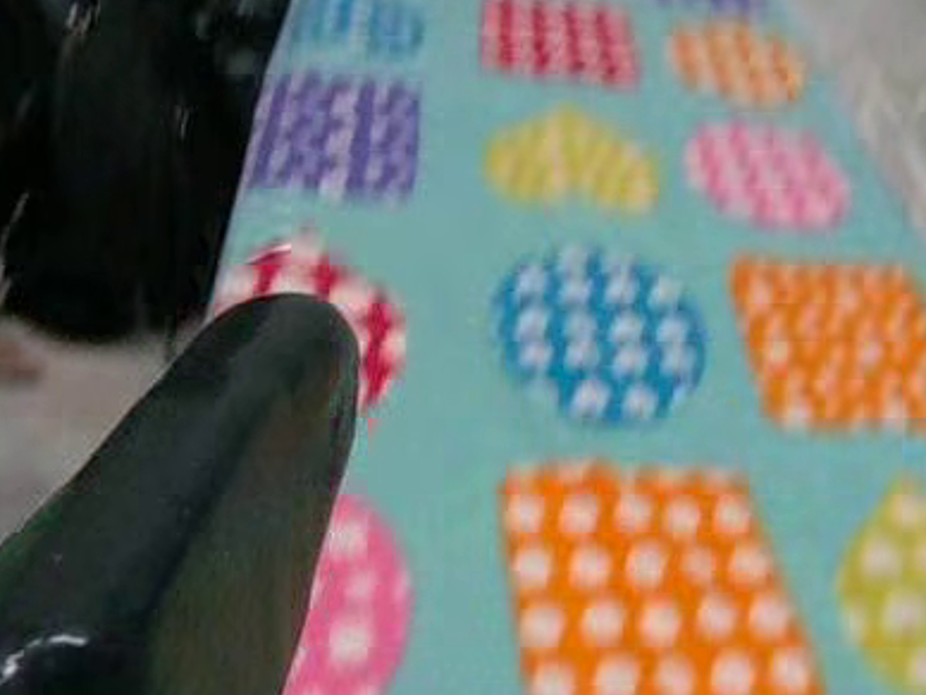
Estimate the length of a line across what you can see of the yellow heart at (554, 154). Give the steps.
True size ≈ 12.1 cm
Endpoints: (489, 147), (655, 166)
Size in pixels = sqrt((655 - 489)^2 + (166 - 147)^2) = 167 px
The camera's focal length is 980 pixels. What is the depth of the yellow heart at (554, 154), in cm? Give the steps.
Distance from the camera = focal length * true size / size in pixels = 980 * 12.1 / 167 = 71.0 cm
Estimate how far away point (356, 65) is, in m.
0.731
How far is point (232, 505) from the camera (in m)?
0.069
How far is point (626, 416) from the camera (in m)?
0.533
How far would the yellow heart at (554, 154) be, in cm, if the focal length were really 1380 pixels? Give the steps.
Distance from the camera = focal length * true size / size in pixels = 1380 * 12.1 / 167 = 100.0 cm
